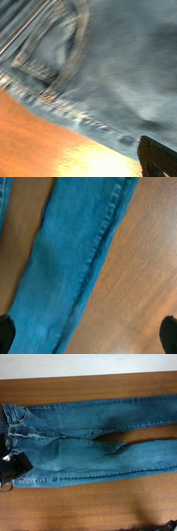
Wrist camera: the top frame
How do the surface at (6,46) and the back pocket located at (47,54) compare, which is closer to the camera?
Answer:
The surface at (6,46)
Depth to the surface at (20,16), please. Measure in m. A rough figure will do.
Answer:
0.15 m
What's the distance from my viewpoint to the surface at (143,54) in m? A rough figure will do.
Answer:
0.21 m
Give me the depth of the surface at (167,33). Measure in m. A rough figure will do.
Answer:
0.21 m
